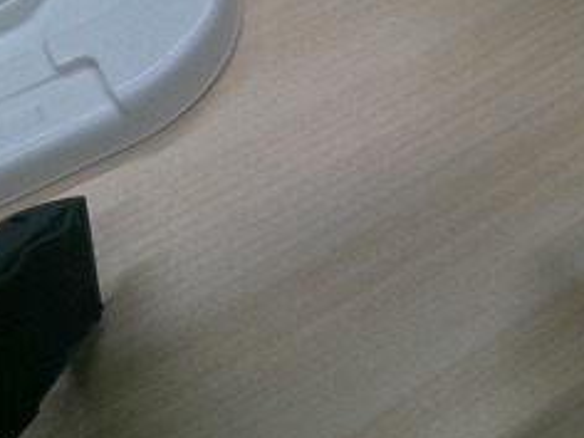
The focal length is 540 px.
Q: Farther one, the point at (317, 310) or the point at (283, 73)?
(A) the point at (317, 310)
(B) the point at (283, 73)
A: B
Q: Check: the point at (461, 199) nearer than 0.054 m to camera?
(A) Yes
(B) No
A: B
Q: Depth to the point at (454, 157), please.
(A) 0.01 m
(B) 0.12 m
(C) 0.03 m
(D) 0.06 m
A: B
